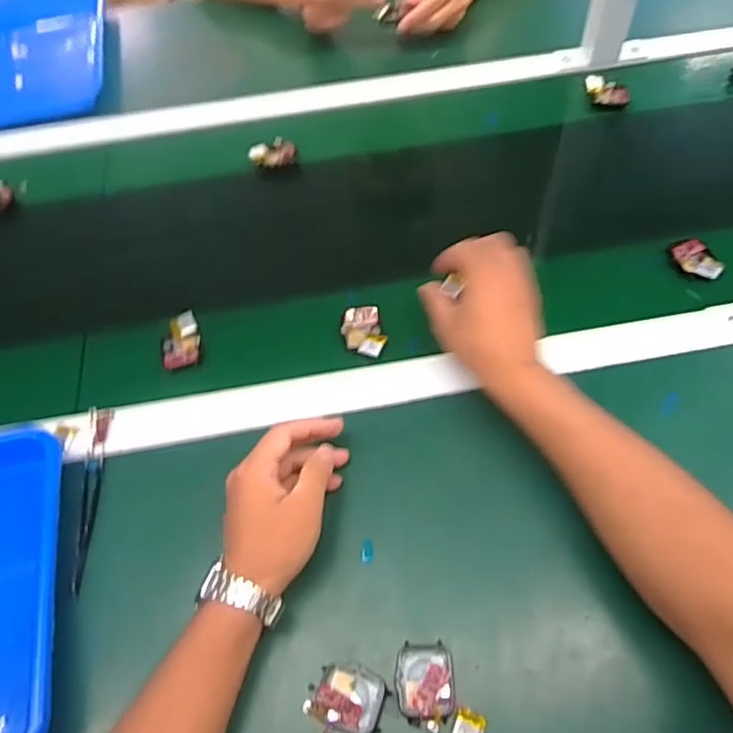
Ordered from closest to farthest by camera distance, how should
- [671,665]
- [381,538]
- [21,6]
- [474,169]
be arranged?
[671,665]
[381,538]
[21,6]
[474,169]

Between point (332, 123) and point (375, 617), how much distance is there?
1.985 ft

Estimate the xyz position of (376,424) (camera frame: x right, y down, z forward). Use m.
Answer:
(0.009, 0.049, 0.520)

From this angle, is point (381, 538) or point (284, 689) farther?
point (381, 538)

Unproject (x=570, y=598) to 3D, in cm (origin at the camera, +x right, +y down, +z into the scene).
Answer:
(14.8, 16.8, 43.9)

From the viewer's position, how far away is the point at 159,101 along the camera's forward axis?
868mm

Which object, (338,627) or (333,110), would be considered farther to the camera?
(333,110)

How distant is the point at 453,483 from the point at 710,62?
2.122ft

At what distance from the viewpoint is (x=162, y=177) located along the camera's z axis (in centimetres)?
73.5

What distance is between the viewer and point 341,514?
485mm

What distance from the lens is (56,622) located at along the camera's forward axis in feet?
1.407

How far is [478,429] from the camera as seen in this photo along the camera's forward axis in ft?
1.703

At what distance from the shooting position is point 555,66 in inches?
30.74

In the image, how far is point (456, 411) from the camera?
1.733ft

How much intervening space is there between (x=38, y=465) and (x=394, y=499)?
28.6 centimetres

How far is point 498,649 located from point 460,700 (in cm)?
4.3

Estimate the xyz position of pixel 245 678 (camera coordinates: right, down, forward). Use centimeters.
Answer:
(-8.1, 20.9, 41.2)

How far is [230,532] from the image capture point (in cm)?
42.5

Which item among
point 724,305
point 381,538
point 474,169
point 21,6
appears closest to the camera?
point 381,538

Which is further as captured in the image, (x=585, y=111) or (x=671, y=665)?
(x=585, y=111)

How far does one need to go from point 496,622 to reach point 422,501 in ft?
0.339

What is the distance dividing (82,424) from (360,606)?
0.951 ft

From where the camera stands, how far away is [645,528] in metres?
0.392
